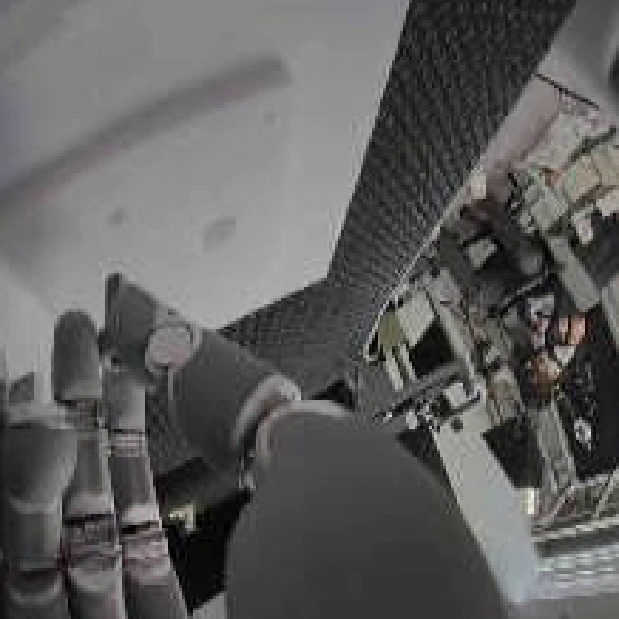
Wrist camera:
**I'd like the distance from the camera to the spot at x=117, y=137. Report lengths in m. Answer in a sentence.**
The camera sees the spot at x=117, y=137 at a depth of 0.110 m.

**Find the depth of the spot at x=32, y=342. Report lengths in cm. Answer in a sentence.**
In camera coordinates, the spot at x=32, y=342 has a depth of 14.8 cm.

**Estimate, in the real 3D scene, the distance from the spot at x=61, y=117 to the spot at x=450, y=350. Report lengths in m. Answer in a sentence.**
Between the spot at x=61, y=117 and the spot at x=450, y=350, the distance is 1.443 m.

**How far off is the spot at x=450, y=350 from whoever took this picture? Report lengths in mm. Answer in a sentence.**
The camera sees the spot at x=450, y=350 at a depth of 1404 mm.

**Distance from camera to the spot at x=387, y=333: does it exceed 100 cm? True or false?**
True.

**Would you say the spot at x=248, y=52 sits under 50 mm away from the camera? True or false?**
False.

